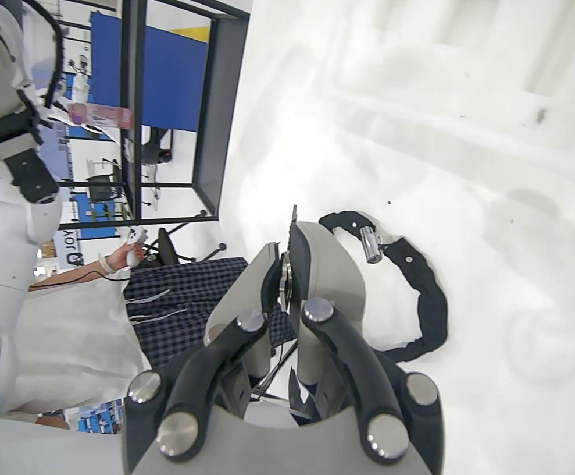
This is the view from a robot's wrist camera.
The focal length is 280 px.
Prompt: Along the viewing direction, how far away is the lock cylinder @ column 370, row 244?
Response: 0.352 meters.

Prompt: Of point column 38, row 472 and point column 167, row 39, which has the smaller depth?
Response: Point column 38, row 472.

Prompt: Tell me how far into the scene point column 504, row 400 sits, measured from the camera.
Response: 0.262 meters.

Prompt: What is the depth value of point column 175, row 49?
Response: 1.660 meters.

Prompt: Please give distance of point column 38, row 472 from the lock cylinder @ column 370, row 244.
Response: 0.453 meters.

